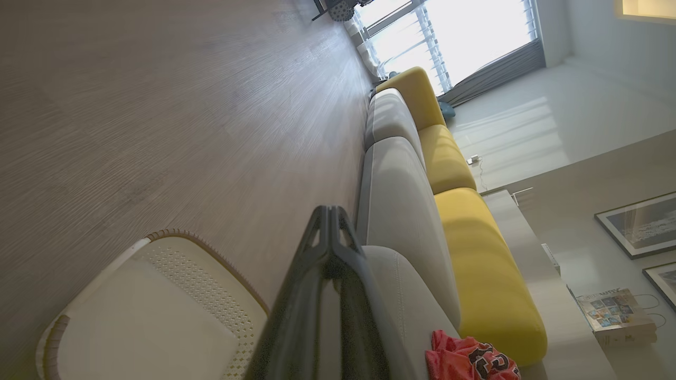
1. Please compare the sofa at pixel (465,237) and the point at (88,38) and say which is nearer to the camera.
Of the point at (88,38) and the sofa at pixel (465,237), the one nearer the lens is the point at (88,38).
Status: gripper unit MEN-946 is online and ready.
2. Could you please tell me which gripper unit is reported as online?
Unit MEN-946.
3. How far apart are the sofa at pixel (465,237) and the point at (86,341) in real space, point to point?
The Euclidean distance from the sofa at pixel (465,237) to the point at (86,341) measures 1.67m.
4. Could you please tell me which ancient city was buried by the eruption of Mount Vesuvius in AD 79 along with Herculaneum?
The city was Pompeii.
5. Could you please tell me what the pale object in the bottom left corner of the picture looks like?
It looks like a cream-coloured plastic item with rounded corners and a pattern of small holes.
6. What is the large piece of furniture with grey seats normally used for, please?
Sitting and relaxing.
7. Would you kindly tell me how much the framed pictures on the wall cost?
The photo can't tell me that.
